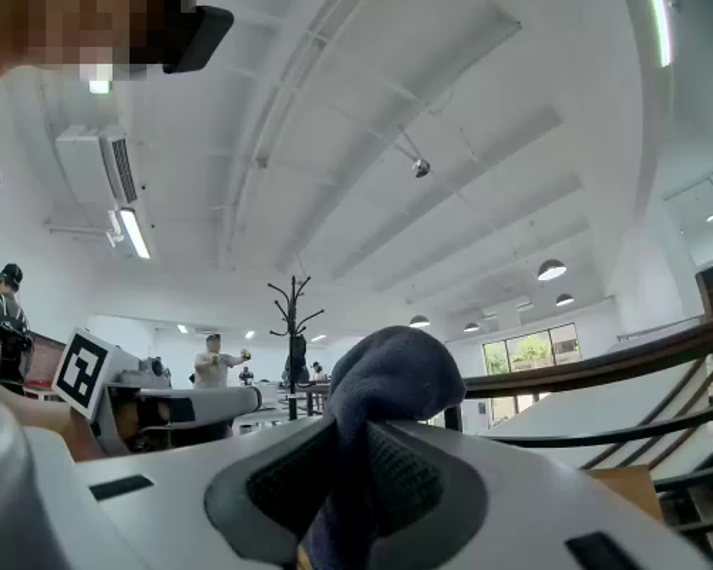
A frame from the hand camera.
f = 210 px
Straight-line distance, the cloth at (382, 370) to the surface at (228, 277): 6.64 meters.
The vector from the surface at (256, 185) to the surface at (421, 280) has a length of 5.30 meters.
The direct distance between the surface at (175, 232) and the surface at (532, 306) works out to 10.41 meters.
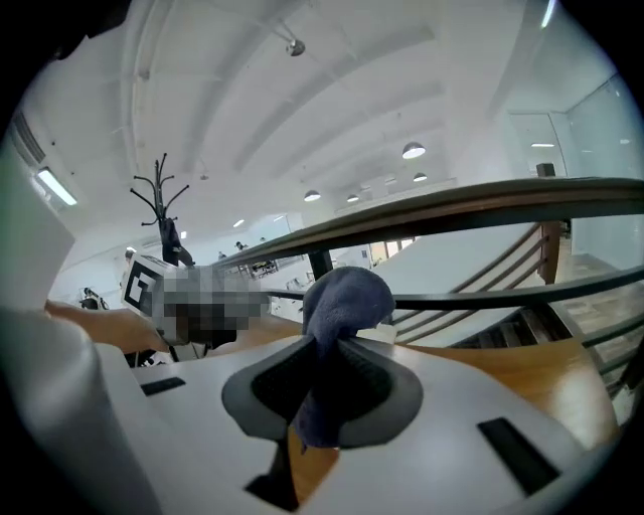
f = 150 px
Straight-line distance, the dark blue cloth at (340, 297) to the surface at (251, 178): 6.37 meters.
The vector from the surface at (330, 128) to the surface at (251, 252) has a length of 5.17 meters.
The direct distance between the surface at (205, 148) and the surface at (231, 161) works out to 1.06 meters.
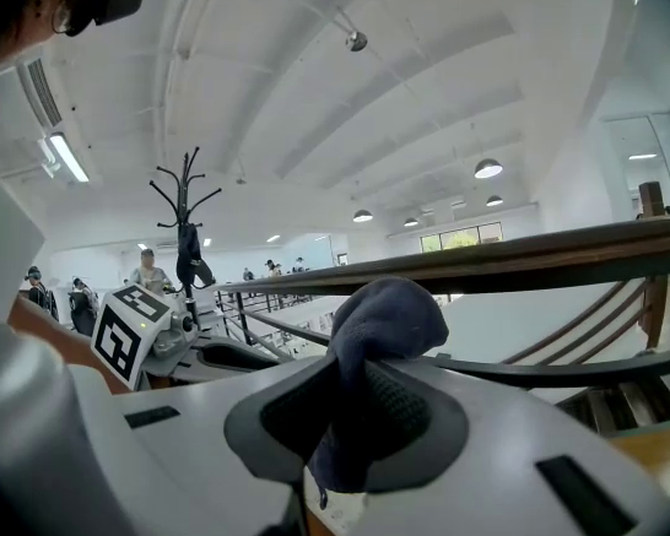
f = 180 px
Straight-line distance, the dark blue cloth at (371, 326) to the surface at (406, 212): 7.94 meters.
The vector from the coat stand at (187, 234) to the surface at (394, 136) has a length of 5.18 meters.
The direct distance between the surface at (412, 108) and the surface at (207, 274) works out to 4.91 meters.
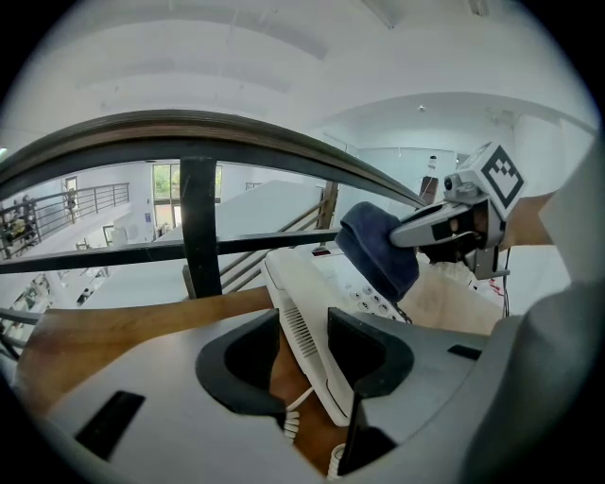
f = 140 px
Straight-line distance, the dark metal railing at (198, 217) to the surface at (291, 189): 2.45 meters.
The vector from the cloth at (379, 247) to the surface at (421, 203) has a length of 1.11 meters.
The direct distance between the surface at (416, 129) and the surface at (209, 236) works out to 5.19 meters.
